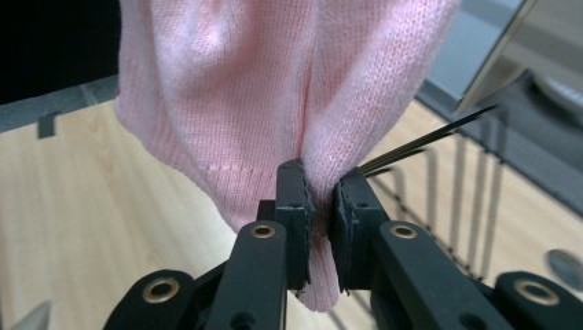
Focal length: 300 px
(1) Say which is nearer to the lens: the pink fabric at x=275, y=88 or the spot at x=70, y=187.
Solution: The pink fabric at x=275, y=88 is nearer.
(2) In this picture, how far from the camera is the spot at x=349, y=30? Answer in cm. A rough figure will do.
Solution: Roughly 8 cm.
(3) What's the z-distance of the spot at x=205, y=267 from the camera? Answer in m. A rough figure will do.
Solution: 0.31 m, roughly.
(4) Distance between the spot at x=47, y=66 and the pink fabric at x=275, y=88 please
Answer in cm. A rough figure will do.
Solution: Best guess: 151 cm.
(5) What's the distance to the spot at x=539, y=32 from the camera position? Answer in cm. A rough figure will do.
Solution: It's about 107 cm away.
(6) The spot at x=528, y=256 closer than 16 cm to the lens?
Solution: no
